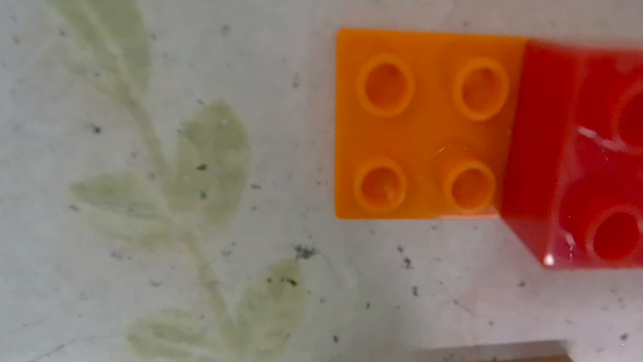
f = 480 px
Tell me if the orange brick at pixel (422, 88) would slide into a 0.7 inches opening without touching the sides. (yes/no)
no
